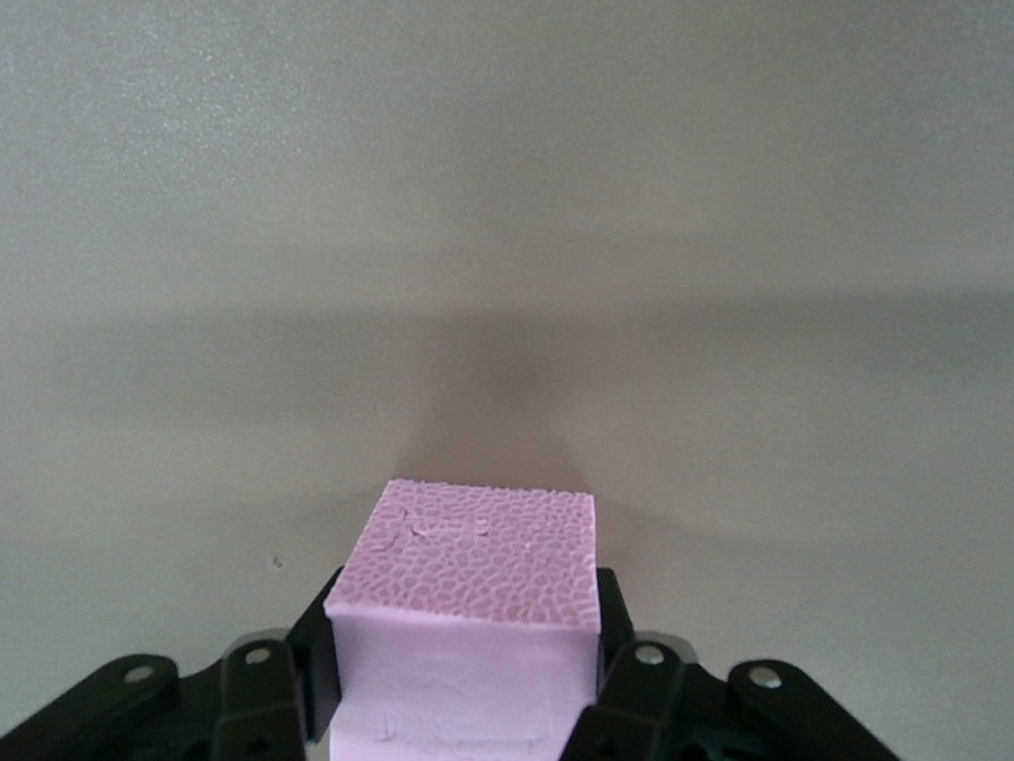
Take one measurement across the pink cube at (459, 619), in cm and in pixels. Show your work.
Actual size ≈ 5.7 cm
Opposite edges: (330, 619), (599, 619)
Apparent size = 599 - 330 = 269 px
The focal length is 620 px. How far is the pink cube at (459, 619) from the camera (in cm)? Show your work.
Distance = focal length * actual size / apparent size = 620 * 5.7 / 269 = 13.1 cm
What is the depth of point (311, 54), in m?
0.15
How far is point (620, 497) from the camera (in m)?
0.17
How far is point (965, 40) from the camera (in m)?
0.14
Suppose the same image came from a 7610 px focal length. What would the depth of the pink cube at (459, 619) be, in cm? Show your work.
Distance = focal length * actual size / apparent size = 7610 * 5.7 / 269 = 161.3 cm
